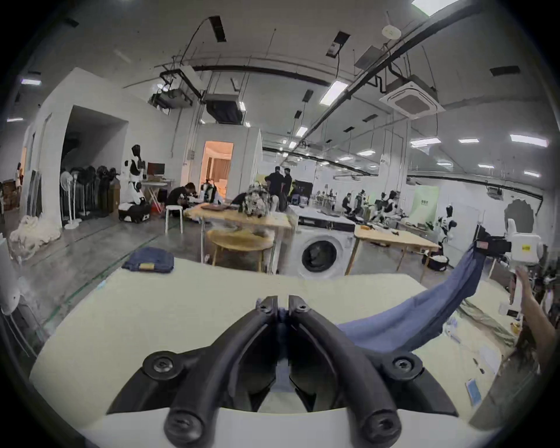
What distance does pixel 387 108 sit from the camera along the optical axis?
15.796ft

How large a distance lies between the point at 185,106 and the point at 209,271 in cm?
617.6

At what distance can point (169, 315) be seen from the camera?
1.503 ft

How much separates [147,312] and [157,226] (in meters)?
3.081

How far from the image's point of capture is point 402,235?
6.583 feet

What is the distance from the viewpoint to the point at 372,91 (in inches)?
162.24

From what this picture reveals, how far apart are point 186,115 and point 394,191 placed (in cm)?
712.3

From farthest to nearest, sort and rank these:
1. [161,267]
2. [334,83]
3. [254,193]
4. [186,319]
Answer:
[334,83]
[254,193]
[161,267]
[186,319]

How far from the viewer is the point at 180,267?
77.4 centimetres

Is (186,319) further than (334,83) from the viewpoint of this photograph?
No

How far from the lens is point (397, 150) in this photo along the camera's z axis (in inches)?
212.26

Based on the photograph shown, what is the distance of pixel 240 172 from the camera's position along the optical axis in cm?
591.7

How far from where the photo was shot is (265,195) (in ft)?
5.227

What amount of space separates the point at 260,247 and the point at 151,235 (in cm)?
210.1

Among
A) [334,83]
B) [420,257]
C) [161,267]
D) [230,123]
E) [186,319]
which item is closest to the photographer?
[186,319]

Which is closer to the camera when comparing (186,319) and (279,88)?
(186,319)

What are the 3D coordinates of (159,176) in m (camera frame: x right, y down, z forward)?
(-3.674, -1.481, 4.046)

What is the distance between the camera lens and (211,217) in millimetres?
1376

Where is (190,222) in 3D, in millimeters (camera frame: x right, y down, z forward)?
(-2011, -39, 3395)

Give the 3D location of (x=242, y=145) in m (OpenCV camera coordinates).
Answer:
(-1.407, -2.989, 5.681)

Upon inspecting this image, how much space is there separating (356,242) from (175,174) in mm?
5801

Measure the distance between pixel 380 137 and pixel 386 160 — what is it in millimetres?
1623

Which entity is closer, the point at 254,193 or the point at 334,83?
the point at 254,193
